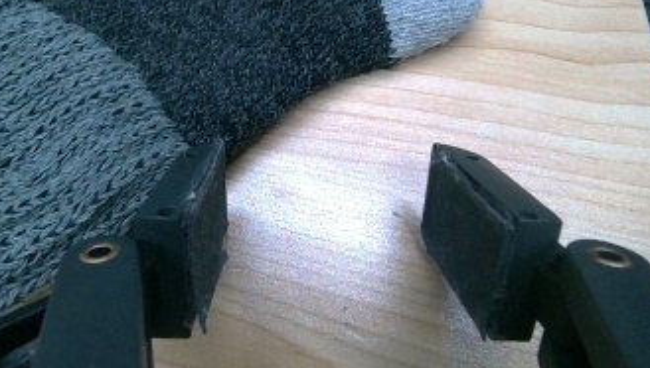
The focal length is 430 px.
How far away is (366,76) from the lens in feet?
0.448

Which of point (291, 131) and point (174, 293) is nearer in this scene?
point (174, 293)

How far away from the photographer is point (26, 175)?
0.314ft

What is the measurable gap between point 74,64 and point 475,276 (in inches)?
4.38

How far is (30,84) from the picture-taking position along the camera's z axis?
0.345 ft

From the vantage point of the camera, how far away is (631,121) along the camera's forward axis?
0.137 meters

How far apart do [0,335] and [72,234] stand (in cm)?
3.0

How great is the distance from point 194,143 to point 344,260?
4.9 cm

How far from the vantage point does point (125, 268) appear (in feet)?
0.193

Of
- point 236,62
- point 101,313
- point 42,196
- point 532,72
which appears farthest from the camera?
point 532,72

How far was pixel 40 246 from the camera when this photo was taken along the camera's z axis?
8.4 cm

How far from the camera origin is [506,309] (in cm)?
7.3

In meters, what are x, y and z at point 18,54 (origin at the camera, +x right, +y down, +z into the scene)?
(-0.084, -0.035, 0.109)

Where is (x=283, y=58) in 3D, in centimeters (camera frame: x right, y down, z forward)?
(-1.2, -3.6, 12.1)

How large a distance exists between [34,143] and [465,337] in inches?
4.46

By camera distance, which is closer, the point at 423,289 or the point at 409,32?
the point at 423,289

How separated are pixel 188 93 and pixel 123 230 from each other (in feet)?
0.138

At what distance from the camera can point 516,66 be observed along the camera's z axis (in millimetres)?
143

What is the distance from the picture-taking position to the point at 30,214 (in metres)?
0.091

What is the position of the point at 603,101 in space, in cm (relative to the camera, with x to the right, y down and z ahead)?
(8.7, -2.6, 14.0)

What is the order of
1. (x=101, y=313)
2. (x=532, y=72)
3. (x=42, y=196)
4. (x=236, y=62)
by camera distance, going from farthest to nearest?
(x=532, y=72) → (x=236, y=62) → (x=42, y=196) → (x=101, y=313)

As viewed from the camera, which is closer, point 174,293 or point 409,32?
point 174,293

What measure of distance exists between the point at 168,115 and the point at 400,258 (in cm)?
7.0
